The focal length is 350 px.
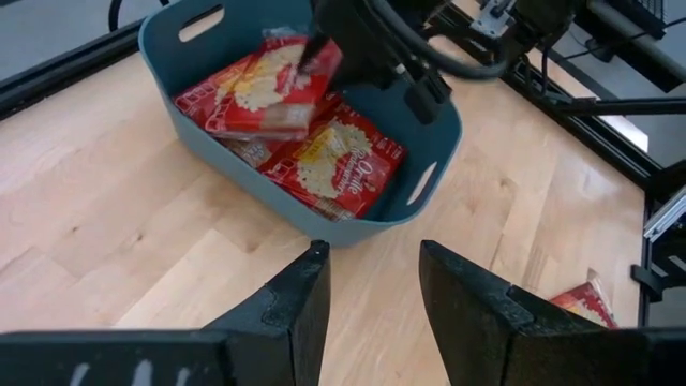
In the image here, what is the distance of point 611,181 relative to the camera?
1.986 feet

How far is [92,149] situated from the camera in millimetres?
329

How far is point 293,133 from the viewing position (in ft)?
0.989

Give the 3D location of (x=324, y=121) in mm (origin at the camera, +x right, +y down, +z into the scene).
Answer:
(-23, -82, 379)

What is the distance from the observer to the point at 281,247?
1.154ft

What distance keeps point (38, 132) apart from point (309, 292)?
0.383 metres

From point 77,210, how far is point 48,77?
140 mm

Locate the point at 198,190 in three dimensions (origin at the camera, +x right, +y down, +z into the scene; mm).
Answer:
(-147, -6, 348)

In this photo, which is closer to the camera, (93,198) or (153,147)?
(93,198)

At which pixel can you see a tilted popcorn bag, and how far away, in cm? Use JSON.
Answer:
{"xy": [281, 87], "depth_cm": 32.1}

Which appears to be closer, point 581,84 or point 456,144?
point 456,144

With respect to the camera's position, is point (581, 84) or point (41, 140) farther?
point (581, 84)

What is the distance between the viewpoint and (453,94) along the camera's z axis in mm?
559

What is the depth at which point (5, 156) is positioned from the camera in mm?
303

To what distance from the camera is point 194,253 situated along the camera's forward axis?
0.321 m

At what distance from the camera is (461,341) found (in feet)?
0.249

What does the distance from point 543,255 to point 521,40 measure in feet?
1.175
